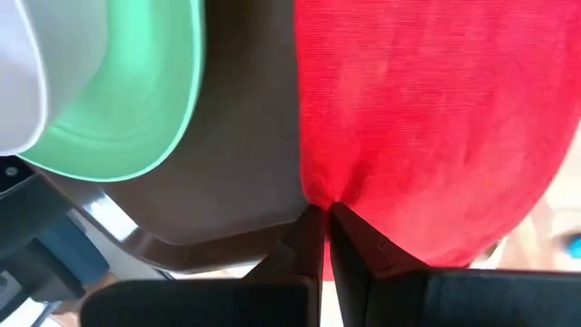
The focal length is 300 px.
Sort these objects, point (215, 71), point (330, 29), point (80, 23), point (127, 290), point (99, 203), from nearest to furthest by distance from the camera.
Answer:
point (127, 290), point (330, 29), point (80, 23), point (215, 71), point (99, 203)

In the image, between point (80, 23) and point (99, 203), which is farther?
point (99, 203)

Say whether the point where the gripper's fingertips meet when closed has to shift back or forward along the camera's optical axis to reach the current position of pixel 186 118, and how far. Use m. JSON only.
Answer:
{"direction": "forward", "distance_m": 0.046}

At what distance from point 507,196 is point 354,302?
0.305 feet

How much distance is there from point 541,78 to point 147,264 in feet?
1.112

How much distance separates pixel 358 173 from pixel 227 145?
12.6cm

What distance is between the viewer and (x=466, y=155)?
0.113 m

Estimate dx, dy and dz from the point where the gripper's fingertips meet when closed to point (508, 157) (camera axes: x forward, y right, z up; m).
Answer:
(0.005, 0.073, 0.021)

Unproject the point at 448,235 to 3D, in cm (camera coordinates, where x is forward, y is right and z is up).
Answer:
(12.9, 6.7, -3.1)

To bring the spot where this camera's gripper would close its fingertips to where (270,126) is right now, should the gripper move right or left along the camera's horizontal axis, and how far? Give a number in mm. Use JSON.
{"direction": "left", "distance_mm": 26}

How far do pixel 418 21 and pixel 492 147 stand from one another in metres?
0.057

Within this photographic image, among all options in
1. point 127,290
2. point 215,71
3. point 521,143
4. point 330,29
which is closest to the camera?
point 127,290

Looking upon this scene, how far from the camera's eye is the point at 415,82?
3.84 inches

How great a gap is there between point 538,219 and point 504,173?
3.39 inches

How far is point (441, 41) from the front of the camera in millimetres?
94

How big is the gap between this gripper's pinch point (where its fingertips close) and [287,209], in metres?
0.118

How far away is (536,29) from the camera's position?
3.82 inches

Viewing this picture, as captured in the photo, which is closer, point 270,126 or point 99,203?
point 270,126

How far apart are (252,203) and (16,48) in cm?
18.7

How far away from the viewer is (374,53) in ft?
0.301

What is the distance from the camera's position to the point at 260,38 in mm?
159

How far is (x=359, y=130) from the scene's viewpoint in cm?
9.9

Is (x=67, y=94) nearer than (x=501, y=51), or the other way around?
(x=501, y=51)

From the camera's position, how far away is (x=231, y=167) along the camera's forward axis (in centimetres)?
21.8

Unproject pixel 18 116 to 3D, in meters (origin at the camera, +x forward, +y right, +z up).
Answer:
(0.171, -0.162, 0.028)

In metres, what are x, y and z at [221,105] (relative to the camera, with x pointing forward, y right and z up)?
(0.190, -0.048, 0.038)

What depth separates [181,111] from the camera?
15.6 centimetres
